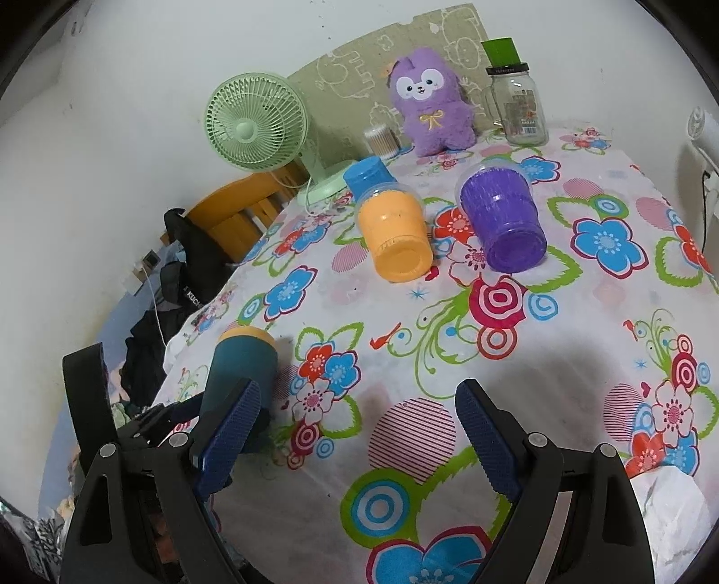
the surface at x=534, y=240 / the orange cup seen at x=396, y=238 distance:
114 millimeters
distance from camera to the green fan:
385 millimeters
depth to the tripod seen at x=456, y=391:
not in this picture
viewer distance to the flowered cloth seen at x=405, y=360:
205 millimeters
